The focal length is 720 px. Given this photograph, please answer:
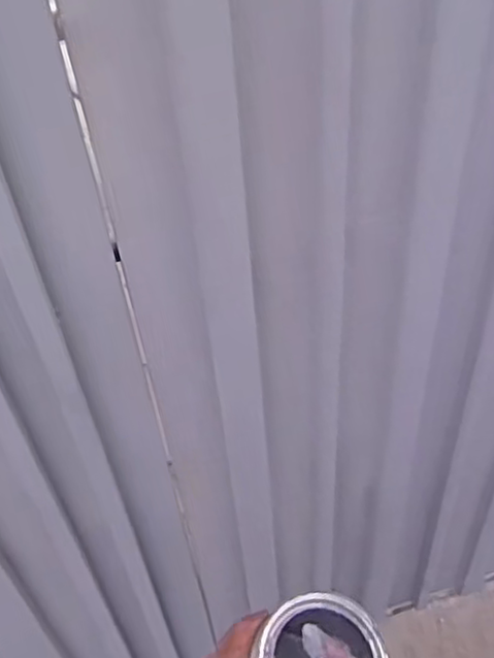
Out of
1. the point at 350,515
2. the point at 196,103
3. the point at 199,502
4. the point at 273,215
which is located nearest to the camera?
the point at 196,103

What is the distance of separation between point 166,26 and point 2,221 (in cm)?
20.7

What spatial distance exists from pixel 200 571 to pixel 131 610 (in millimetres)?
129

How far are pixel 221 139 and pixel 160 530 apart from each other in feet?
2.048

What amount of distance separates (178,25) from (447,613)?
1.394 meters

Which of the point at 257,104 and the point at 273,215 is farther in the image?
the point at 273,215

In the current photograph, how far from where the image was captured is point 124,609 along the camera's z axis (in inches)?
44.86

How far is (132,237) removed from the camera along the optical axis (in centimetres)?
70.3

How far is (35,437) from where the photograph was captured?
804 millimetres

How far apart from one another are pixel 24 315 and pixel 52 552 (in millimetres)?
424

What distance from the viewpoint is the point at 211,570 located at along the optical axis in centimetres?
114.8

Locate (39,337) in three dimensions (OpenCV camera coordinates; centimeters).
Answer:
(-20.2, 0.9, 70.8)

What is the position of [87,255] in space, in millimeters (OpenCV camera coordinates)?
(-155, -71, 707)

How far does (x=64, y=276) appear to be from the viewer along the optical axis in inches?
28.27

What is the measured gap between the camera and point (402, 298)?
0.827 meters

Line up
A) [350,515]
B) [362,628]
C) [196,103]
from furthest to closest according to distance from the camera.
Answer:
[350,515] > [196,103] > [362,628]

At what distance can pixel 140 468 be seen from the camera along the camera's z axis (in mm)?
936

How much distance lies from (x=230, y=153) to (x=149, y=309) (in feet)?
0.672

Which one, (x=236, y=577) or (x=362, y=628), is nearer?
(x=362, y=628)

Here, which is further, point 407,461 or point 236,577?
point 236,577

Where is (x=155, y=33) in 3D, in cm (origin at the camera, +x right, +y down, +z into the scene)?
(-7.1, -22.7, 57.3)

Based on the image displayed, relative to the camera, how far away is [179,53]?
582mm

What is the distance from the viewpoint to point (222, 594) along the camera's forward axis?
1.210 meters
